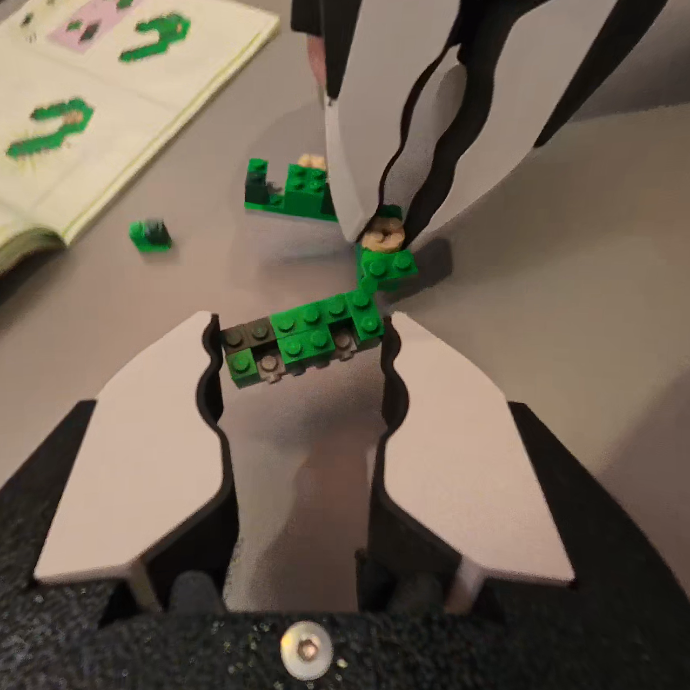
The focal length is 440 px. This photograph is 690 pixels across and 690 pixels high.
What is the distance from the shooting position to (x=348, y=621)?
0.052 m

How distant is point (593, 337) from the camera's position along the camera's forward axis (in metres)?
0.196

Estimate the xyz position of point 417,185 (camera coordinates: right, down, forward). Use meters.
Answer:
(0.036, -0.082, 0.229)

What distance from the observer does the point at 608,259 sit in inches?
8.36

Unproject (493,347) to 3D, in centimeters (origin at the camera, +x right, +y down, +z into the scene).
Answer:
(6.2, 0.1, 19.3)

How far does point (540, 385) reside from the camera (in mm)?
187

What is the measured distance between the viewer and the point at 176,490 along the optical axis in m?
0.070

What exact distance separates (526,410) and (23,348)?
0.207 meters

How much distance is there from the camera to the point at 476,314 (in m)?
0.199

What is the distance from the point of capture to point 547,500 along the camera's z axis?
0.075 meters

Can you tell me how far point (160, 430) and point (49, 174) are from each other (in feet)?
0.730

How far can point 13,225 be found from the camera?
185 millimetres

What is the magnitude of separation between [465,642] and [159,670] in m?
0.035

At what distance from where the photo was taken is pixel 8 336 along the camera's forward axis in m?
0.188

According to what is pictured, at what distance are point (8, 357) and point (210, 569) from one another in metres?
0.174

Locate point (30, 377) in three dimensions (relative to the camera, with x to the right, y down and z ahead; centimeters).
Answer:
(-14.0, 1.4, 18.1)
